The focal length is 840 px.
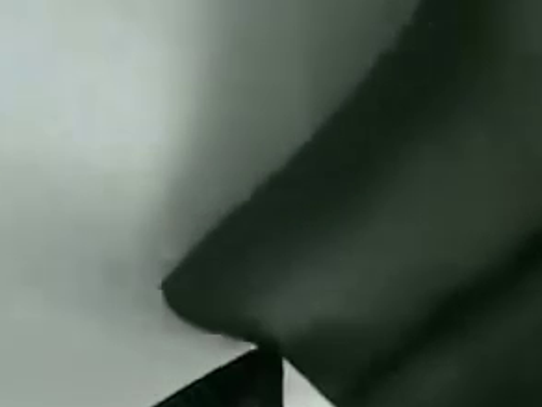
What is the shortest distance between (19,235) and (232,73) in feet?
0.13

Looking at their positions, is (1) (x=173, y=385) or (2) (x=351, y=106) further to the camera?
(1) (x=173, y=385)

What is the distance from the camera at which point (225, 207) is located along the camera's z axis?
11.7 centimetres

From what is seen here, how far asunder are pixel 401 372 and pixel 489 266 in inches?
0.82

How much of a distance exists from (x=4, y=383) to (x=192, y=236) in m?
0.04

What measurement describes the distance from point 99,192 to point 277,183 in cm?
2.4

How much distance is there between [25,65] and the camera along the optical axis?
10.7 cm

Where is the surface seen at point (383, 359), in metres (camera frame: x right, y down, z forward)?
(0.015, 0.021, 0.114)

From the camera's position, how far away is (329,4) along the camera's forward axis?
0.333 ft

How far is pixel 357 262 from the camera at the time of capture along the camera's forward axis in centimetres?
10.7

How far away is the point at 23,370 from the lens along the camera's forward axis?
133 mm

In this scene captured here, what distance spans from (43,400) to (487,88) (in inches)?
3.45

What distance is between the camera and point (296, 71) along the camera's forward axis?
4.16 inches

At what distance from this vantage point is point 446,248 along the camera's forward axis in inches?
3.98

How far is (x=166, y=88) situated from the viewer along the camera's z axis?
107mm

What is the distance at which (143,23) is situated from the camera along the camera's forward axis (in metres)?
0.10

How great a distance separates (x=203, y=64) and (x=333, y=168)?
2.1 centimetres

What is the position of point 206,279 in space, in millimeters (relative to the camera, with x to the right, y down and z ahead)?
(-9, 11, 120)

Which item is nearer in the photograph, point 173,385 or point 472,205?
point 472,205

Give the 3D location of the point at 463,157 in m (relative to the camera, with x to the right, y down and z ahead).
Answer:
(0.022, -0.005, 0.094)
